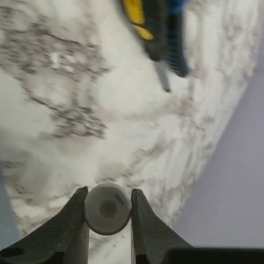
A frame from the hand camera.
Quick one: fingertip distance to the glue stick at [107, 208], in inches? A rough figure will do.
My estimate: 1 inch.
